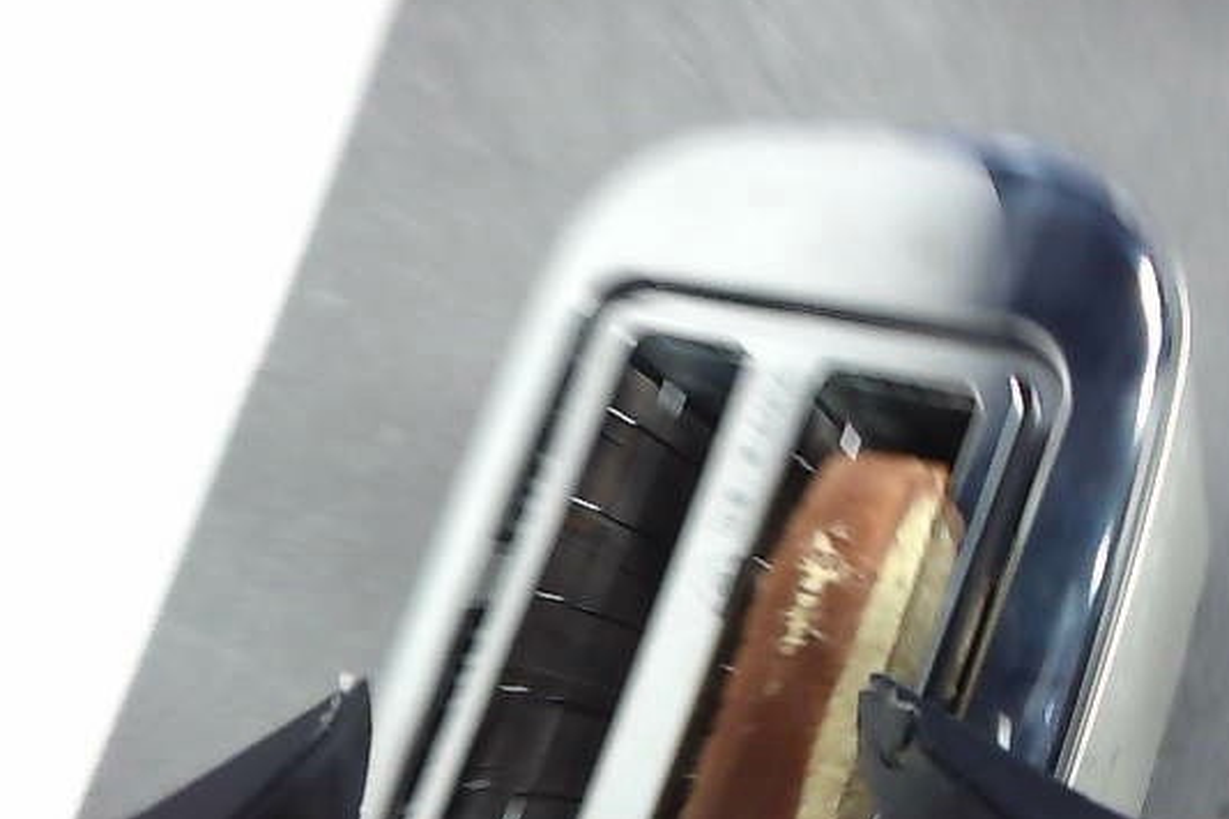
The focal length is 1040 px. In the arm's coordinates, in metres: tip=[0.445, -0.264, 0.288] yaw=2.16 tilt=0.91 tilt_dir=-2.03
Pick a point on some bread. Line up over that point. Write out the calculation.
Bread: at (843, 610)
Going straight down, the gripper lands at: (829, 777)
Gap right in the picture: about 0.007 m
Gap up in the picture: about 0.029 m
Picture right, in the arm's axes = (cos(yaw), sin(yaw)) = (cos(2.16), sin(2.16)) = (-0.556, 0.831)
Picture up, in the arm's axes = (-sin(yaw), cos(yaw)) = (-0.831, -0.556)
Move = gap right * picture right + gap up * picture up = 0.007 * (-0.556, 0.831) + 0.029 * (-0.831, -0.556) = (-0.028, -0.010) m
New position = tip + move = (0.445, -0.264) + (-0.028, -0.010) = (0.417, -0.274) m
Distance to move = sqrt((-0.028)^2 + (-0.010)^2) = 0.030 m
Lined up to begin with (within 0.02 m)? 0.030 >= 0.02, so no
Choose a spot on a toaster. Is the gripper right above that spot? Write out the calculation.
Toaster: at (772, 300)
Going straight down, the gripper lands at: (829, 777)
Gap right in the picture: about -0.008 m
Gap up in the picture: about 0.109 m
Picture right, in the arm's axes = (cos(yaw), sin(yaw)) = (cos(2.16), sin(2.16)) = (-0.556, 0.831)
Picture up, in the arm's axes = (-sin(yaw), cos(yaw)) = (-0.831, -0.556)
Move = gap right * picture right + gap up * picture up = -0.008 * (-0.556, 0.831) + 0.109 * (-0.831, -0.556) = (-0.086, -0.067) m
New position = tip + move = (0.445, -0.264) + (-0.086, -0.067) = (0.359, -0.331) m
Distance to move = sqrt((-0.086)^2 + (-0.067)^2) = 0.109 m
Lined up (within 0.02 m)? 0.109 >= 0.02, so no
